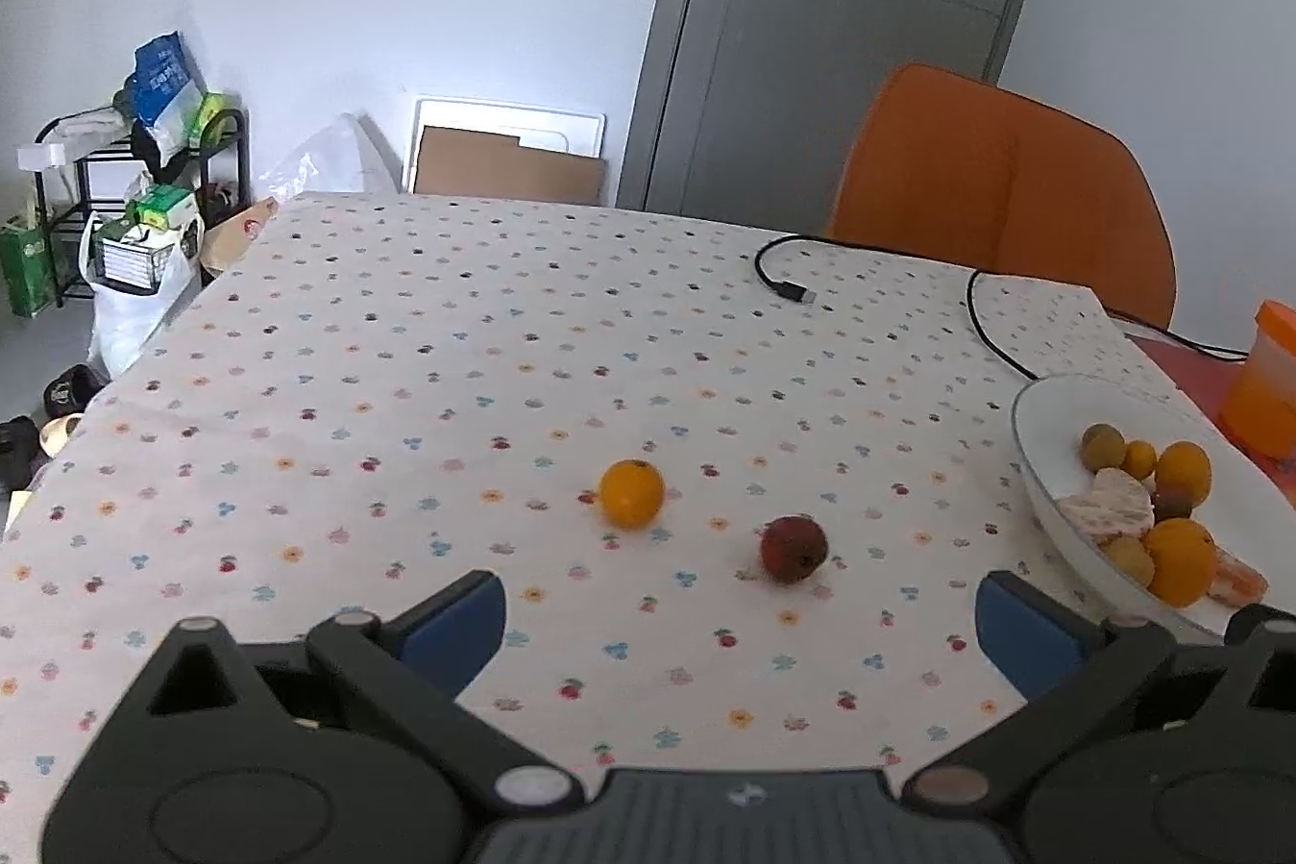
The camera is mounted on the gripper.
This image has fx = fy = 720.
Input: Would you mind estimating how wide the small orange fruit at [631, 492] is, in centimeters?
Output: 2.6cm
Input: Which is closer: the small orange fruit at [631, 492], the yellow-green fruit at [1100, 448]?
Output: the small orange fruit
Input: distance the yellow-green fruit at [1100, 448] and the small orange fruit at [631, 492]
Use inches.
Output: 10.2in
